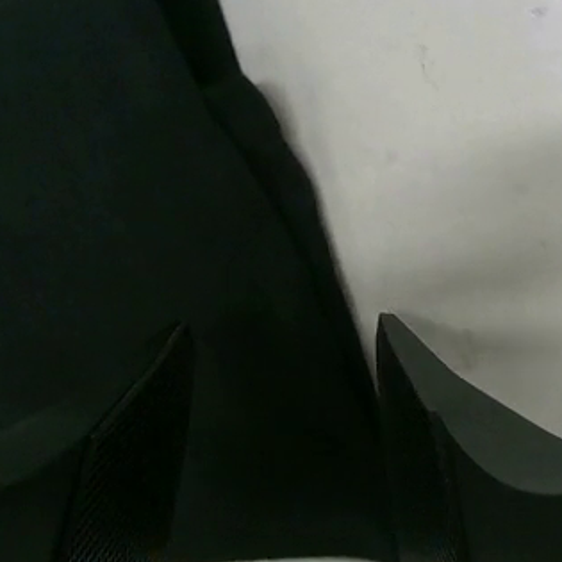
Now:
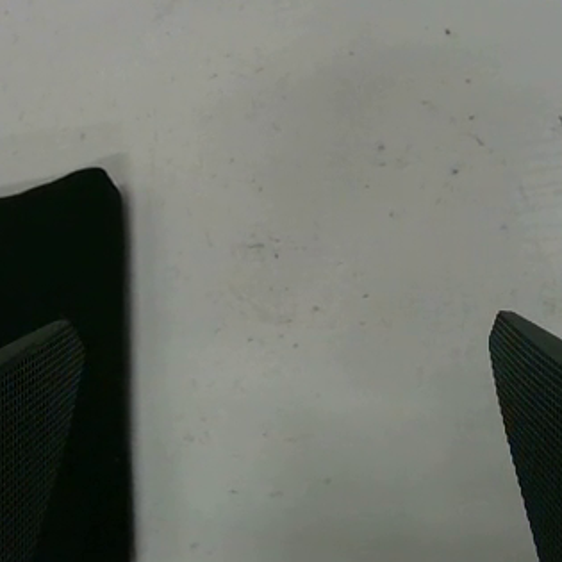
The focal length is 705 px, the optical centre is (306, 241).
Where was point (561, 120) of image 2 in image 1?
out of view
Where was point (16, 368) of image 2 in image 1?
on the gripper
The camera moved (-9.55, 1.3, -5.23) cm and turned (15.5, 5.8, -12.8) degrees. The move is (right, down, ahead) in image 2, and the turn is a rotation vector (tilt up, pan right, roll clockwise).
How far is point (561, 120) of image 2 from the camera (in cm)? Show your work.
In image 1: out of view, so can't triangulate
Depth ≈ 21.1 cm
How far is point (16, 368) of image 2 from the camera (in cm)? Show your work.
In image 1: it moves with the camera, so can't triangulate
Depth ≈ 12.0 cm
